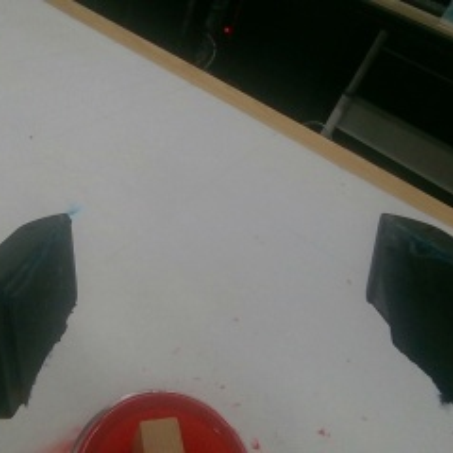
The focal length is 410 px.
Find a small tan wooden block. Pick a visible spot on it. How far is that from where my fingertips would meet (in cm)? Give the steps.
Where the fingertips would meet: at (222, 250), depth ≈ 11.2 cm
Small tan wooden block: at (165, 435), depth ≈ 15.1 cm
Ahead = object depth − fingertip depth = 15.1 − 11.2 = 3.9 cm
Right of the fingertips ≈ -1.8 cm
Down from the fingertips ≈ 7.1 cm
Straight-line distance = √(ahead² + right² + down²) = √(3.9² + (-1.8)² + 7.1²) = 8.3 cm
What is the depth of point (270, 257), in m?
0.302
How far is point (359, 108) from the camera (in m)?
1.495
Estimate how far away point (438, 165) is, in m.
1.438
